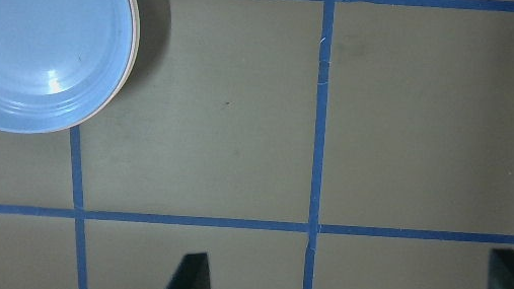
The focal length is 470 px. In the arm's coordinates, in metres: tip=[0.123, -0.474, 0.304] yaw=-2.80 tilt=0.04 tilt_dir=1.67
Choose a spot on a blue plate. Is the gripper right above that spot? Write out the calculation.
Blue plate: pixel (60, 1)
Going straight down, the gripper lands at: (327, 104)
Gap right in the image ~ -0.247 m
Gap up in the image ~ 0.107 m
Image right, in the arm's axes = (cos(yaw), sin(yaw)) = (cos(-2.80), sin(-2.80)) = (-0.942, -0.335)
Image up, in the arm's axes = (-sin(yaw), cos(yaw)) = (0.335, -0.942)
Move = gap right * image right + gap up * image up = -0.247 * (-0.942, -0.335) + 0.107 * (0.335, -0.942) = (0.269, -0.018) m
New position = tip + move = (0.123, -0.474) + (0.269, -0.018) = (0.392, -0.492) m
Distance to move = sqrt(0.269**2 + (-0.018)**2) = 0.270 m
Lined up (within 0.02 m)? 0.270 >= 0.02, so no
